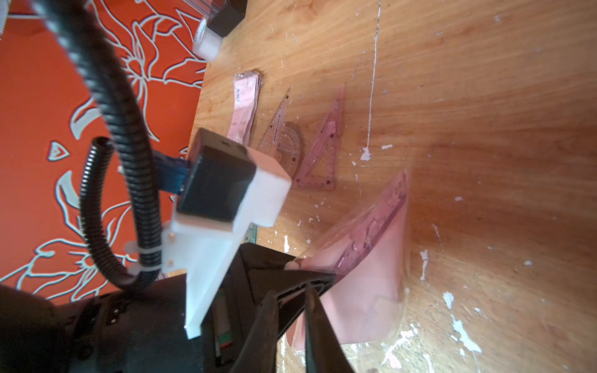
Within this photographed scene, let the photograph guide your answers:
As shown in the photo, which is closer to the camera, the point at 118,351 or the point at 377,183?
the point at 118,351

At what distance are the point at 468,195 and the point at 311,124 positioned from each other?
0.583 ft

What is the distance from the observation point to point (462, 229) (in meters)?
0.148

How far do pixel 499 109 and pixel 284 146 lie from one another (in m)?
0.222

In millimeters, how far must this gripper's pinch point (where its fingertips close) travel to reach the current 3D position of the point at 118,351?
92

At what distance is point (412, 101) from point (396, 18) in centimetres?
9.1

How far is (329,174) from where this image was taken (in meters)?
0.237

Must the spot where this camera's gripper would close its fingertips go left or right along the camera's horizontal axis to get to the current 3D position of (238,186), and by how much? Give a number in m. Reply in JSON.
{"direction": "left", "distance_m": 0.025}

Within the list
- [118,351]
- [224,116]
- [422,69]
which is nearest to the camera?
[118,351]

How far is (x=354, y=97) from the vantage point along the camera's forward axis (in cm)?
23.2

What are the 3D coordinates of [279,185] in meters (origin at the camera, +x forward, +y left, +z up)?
(0.099, 0.006, -0.002)

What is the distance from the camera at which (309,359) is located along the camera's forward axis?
7.2 centimetres

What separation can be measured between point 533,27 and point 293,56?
0.260 m

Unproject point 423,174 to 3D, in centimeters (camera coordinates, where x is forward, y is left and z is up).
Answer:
(17.1, -10.8, 0.6)

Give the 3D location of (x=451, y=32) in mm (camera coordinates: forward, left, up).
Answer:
(174, -134, 116)

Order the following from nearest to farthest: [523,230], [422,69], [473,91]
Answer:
1. [523,230]
2. [473,91]
3. [422,69]

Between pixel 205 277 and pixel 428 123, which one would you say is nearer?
pixel 205 277

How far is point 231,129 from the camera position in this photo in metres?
0.417

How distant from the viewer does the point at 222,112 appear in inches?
18.95

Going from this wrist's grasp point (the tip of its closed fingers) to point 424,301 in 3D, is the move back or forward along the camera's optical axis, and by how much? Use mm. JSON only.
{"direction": "forward", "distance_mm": 61}

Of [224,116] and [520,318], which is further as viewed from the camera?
[224,116]

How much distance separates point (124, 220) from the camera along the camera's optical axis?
57.7 centimetres

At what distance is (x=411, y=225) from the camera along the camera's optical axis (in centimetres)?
17.0

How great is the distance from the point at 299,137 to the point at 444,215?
0.182 meters

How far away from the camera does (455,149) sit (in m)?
0.158

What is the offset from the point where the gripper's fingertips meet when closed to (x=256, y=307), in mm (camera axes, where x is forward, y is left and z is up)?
(25, 21, -17)

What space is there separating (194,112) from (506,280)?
736 millimetres
